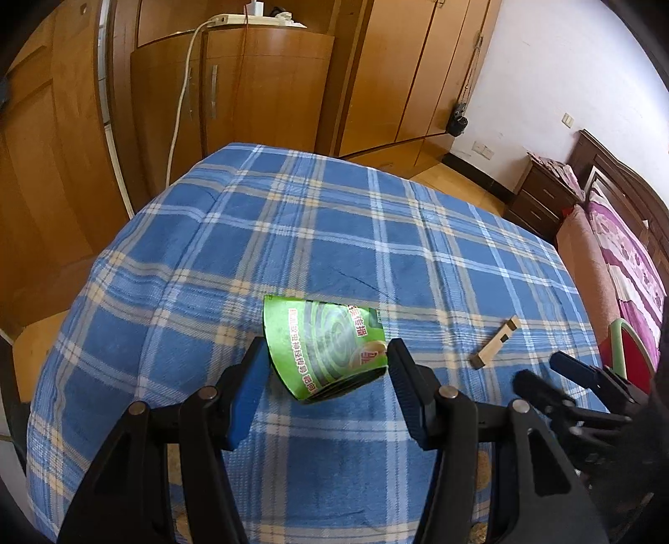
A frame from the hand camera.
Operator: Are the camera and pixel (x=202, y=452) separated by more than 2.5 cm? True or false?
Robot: True
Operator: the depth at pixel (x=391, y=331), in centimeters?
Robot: Looks like 17.0 cm.
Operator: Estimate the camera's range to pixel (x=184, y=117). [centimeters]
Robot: About 49.1 cm from the camera.
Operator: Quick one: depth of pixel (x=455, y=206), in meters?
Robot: Roughly 0.305 m.
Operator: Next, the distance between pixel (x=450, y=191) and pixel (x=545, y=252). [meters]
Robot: ~1.495 m
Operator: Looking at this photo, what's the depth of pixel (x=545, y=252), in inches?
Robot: About 12.0 in.
